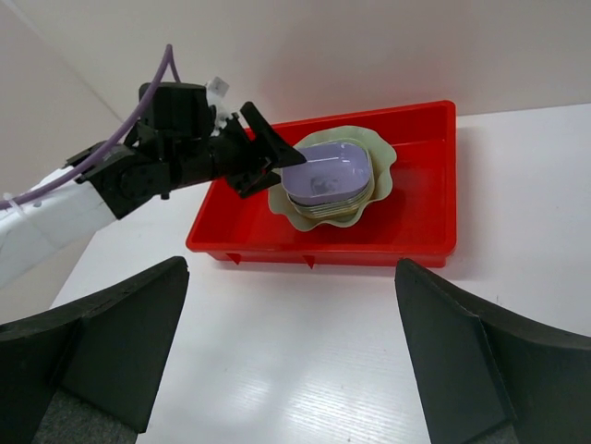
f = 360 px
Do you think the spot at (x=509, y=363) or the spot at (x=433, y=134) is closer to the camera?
Of the spot at (x=509, y=363) and the spot at (x=433, y=134), the lower depth value goes to the spot at (x=509, y=363).
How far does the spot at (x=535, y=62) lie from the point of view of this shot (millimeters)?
The spot at (x=535, y=62) appears at a camera distance of 554 millimeters.
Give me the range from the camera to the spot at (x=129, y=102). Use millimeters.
Along the camera's viewing axis, the spot at (x=129, y=102) is 867 millimeters out.
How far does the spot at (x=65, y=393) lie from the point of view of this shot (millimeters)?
In this image, the depth of the spot at (x=65, y=393) is roughly 74 millimeters.
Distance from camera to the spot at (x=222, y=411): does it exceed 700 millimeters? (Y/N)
N.
